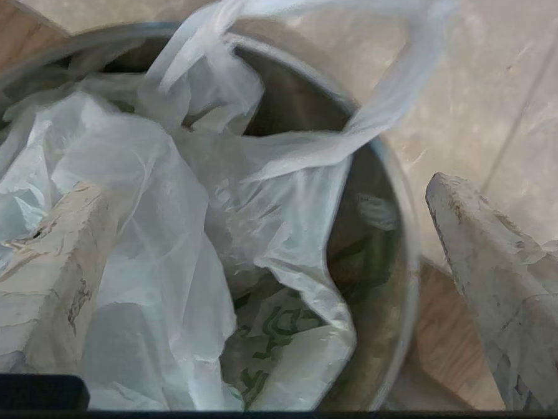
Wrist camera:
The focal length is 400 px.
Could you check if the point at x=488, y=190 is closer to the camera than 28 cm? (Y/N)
N
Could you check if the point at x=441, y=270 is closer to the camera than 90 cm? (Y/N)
Y
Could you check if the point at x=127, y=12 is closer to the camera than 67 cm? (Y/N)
Y
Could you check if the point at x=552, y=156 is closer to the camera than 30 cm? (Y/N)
N
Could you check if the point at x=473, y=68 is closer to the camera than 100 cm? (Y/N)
Y
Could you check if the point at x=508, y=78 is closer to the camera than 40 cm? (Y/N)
N
